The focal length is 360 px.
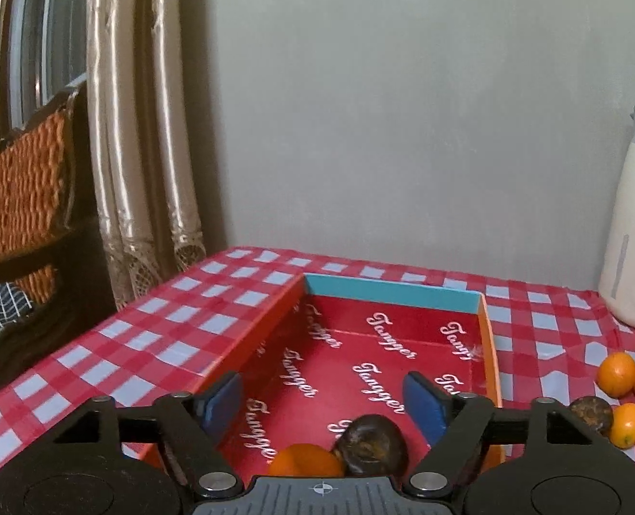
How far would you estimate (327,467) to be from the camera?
0.157 metres

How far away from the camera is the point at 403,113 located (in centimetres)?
47.4

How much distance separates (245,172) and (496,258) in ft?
1.429

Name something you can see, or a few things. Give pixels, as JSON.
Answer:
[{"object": "red box", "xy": [493, 338]}]

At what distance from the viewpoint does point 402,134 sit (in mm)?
485

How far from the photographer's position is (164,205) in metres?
0.615

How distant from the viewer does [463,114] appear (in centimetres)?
43.8

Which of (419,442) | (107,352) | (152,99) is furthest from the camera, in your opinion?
(152,99)

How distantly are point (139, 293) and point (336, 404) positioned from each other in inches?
19.00

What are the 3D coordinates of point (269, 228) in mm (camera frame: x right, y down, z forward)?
(-84, -52, 634)

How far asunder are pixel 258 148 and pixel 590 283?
57.3 cm

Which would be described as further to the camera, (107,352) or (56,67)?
(56,67)

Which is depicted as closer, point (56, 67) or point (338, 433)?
point (338, 433)

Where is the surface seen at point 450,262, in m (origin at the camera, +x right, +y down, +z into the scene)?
(0.198, 0.005, 0.511)

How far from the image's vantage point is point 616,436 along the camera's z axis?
0.159 meters

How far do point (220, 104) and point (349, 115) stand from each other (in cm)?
24.7

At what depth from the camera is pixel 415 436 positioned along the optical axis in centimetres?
21.1

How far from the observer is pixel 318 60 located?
1.637ft
